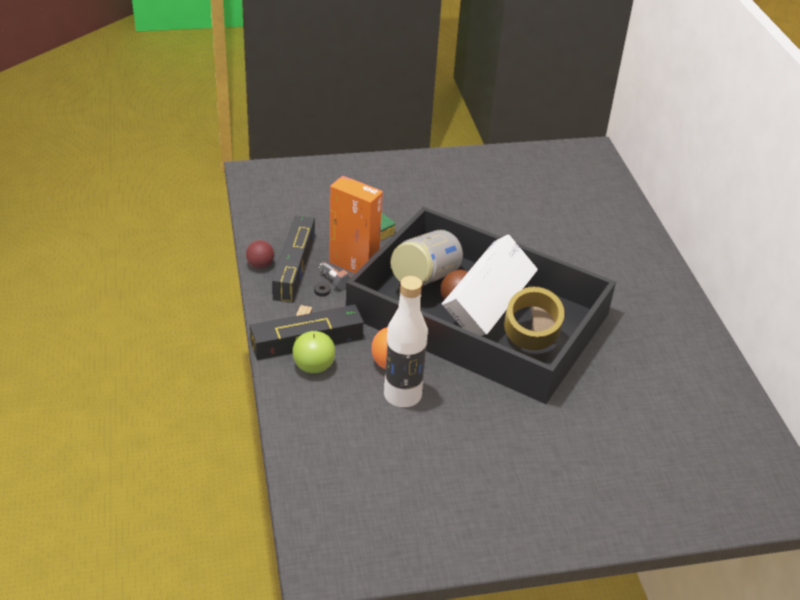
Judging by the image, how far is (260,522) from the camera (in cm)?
247.4

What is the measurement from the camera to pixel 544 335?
1.771 m

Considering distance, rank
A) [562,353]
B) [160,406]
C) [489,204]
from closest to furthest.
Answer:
[562,353], [489,204], [160,406]

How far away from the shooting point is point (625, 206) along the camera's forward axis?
7.101ft

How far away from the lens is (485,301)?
5.963ft

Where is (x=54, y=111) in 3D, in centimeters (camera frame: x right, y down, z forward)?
(-117.6, -64.1, 372.5)

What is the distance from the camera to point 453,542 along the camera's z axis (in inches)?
60.31

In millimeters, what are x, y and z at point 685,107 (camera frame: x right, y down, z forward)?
(518, -349, 1985)

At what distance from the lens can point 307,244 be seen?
77.39 inches

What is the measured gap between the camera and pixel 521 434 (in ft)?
5.551

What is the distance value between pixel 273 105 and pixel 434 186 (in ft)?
4.029

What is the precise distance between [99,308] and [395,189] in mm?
1178

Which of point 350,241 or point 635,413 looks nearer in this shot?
point 635,413

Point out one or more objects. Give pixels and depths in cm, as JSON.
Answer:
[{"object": "box", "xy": [293, 259], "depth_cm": 191.4}, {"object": "bottle", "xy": [406, 348], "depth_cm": 164.0}]

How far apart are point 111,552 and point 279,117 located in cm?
145.3

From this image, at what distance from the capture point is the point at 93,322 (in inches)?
115.90

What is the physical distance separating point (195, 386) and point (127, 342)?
9.91 inches

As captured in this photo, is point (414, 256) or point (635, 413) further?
point (414, 256)
